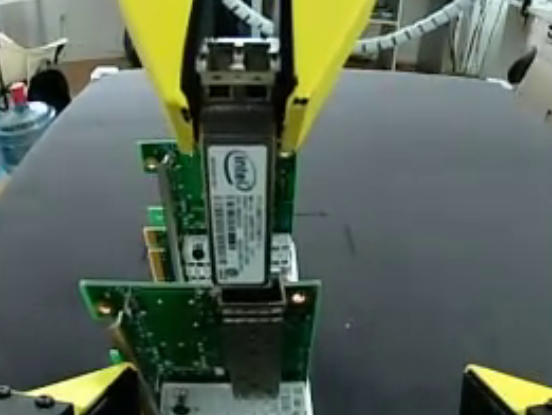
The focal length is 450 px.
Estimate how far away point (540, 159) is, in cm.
49.1
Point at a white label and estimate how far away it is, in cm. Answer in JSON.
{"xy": [237, 168], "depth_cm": 9.6}
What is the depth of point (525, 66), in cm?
140.8
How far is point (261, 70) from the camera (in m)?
0.097
